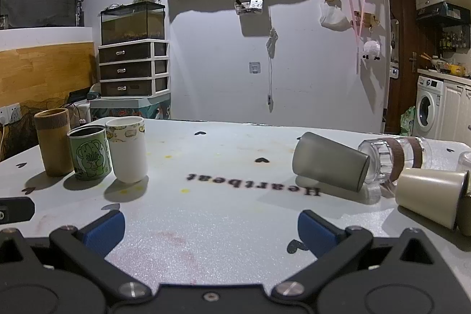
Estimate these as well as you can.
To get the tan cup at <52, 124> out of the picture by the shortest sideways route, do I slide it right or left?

left

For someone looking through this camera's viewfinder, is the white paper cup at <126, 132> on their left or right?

left

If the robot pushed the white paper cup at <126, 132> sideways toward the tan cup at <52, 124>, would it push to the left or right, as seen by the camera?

left

